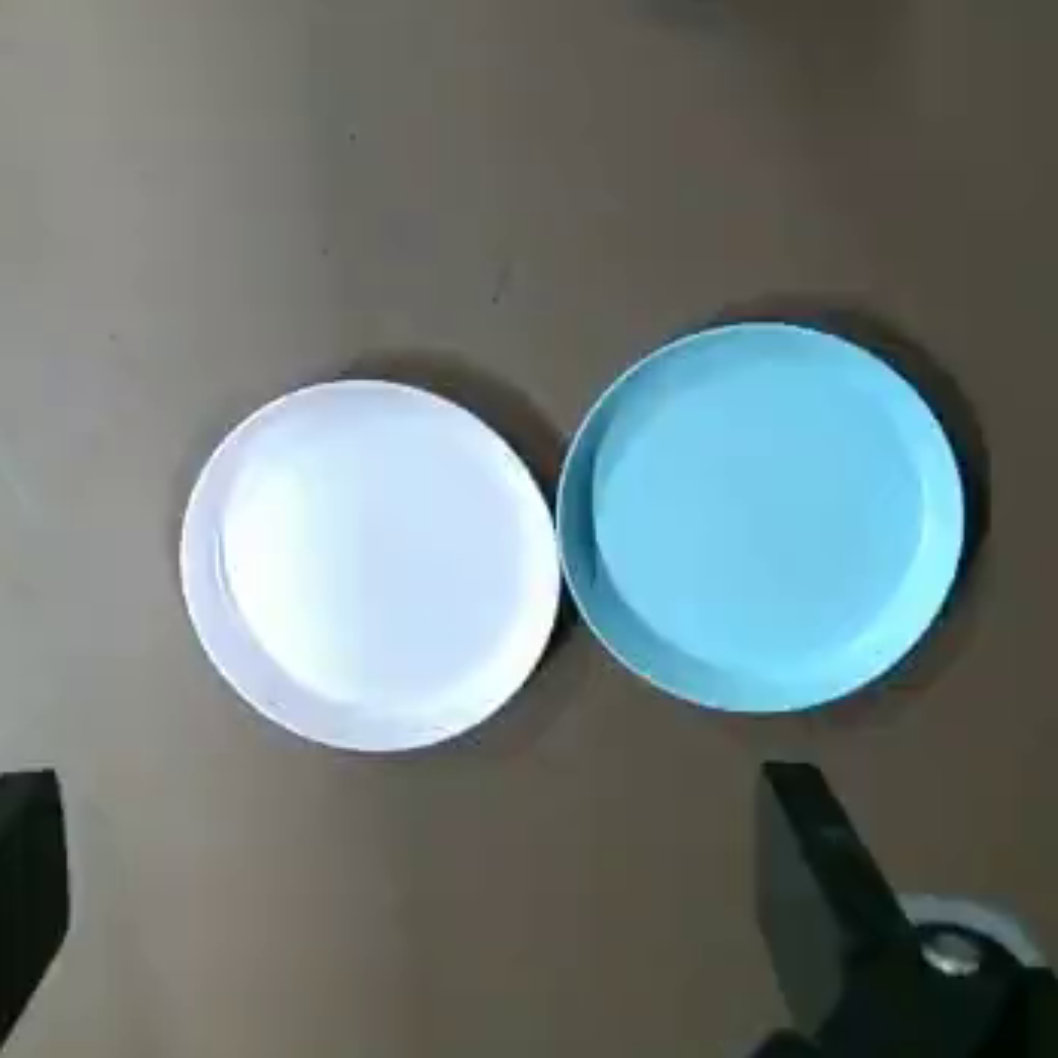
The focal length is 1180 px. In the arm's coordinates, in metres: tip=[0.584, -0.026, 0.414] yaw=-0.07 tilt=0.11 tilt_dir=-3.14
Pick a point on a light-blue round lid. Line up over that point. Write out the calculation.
Light-blue round lid: pixel (761, 518)
Going straight down, the gripper lands at: (568, 373)
Gap right in the image ≈ 0.090 m
Gap up in the image ≈ -0.068 m
Image right, in the arm's axes = (cos(yaw), sin(yaw)) = (cos(-0.07), sin(-0.07)) = (0.998, -0.070)
Image up, in the arm's axes = (-sin(yaw), cos(yaw)) = (0.070, 0.998)
Move = gap right × image right + gap up × image up = 0.090 × (0.998, -0.070) + (-0.068) × (0.070, 0.998) = (0.085, -0.074) m
Target = tip + move = (0.584, -0.026) + (0.085, -0.074) = (0.669, -0.100) m
Distance to move = √(0.085² + (-0.074)²) = 0.113 m
Already lined up (within 0.02 m)? 0.113 ≥ 0.02, so no
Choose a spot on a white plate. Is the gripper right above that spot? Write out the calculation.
White plate: pixel (369, 533)
Going straight down, the gripper lands at: (568, 373)
Gap right in the image ≈ -0.097 m
Gap up in the image ≈ -0.079 m
Image right, in the arm's axes = (cos(yaw), sin(yaw)) = (cos(-0.07), sin(-0.07)) = (0.998, -0.070)
Image up, in the arm's axes = (-sin(yaw), cos(yaw)) = (0.070, 0.998)
Move = gap right × image right + gap up × image up = -0.097 × (0.998, -0.070) + (-0.079) × (0.070, 0.998) = (-0.102, -0.072) m
Target = tip + move = (0.584, -0.026) + (-0.102, -0.072) = (0.482, -0.098) m
Distance to move = √((-0.102)² + (-0.072)²) = 0.125 m
Lined up (within 0.02 m)? 0.125 ≥ 0.02, so no
